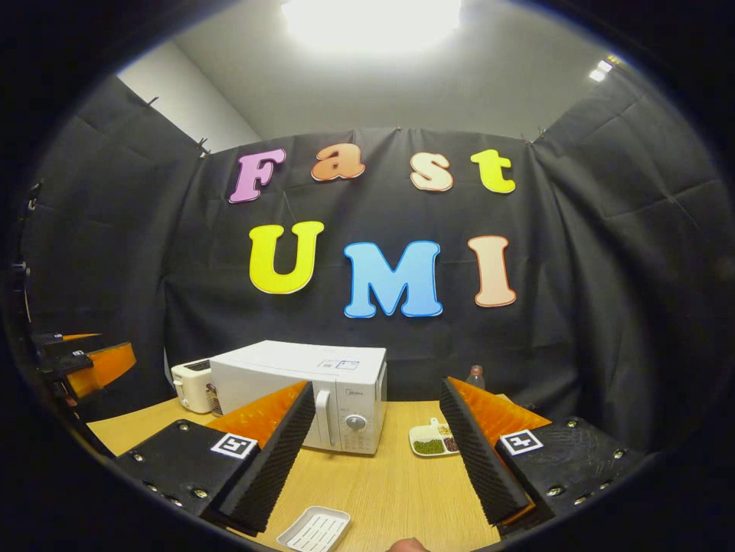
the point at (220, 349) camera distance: 35.0 inches
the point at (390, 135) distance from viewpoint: 38.8 inches
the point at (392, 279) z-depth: 34.3 inches
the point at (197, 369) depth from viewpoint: 23.2 inches
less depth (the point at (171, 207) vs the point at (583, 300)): The point at (583, 300)
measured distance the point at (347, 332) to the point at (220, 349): 23.3 inches
